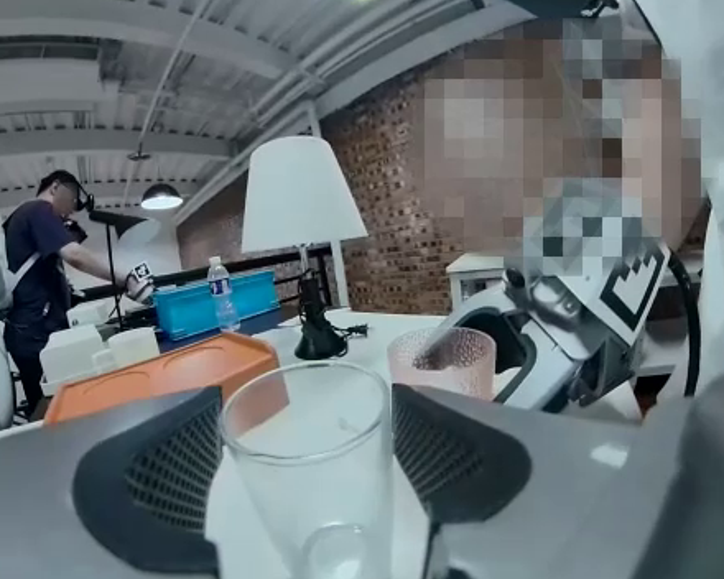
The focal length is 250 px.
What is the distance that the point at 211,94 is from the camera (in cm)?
188.2

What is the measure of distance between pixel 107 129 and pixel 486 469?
402.9 cm

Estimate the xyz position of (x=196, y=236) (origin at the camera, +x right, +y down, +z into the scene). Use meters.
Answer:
(-3.424, -1.097, 4.373)

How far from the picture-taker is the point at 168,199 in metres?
2.206

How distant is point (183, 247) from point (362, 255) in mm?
4899

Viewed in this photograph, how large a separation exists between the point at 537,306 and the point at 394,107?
2.361 metres

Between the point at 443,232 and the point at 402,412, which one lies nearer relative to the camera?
the point at 402,412

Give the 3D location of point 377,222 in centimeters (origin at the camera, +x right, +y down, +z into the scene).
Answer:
(15.5, -61.5, 227.6)

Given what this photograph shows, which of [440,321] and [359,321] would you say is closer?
[440,321]

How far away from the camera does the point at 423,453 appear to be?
79 millimetres

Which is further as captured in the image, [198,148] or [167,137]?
[198,148]

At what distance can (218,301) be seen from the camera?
636 millimetres

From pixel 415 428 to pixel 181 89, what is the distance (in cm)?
313.3

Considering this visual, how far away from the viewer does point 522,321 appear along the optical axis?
0.588ft

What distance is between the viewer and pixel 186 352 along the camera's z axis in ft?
0.941

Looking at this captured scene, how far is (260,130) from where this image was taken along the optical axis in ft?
9.320

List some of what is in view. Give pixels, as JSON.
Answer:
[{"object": "glass", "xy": [313, 505]}]

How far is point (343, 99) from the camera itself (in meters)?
2.090
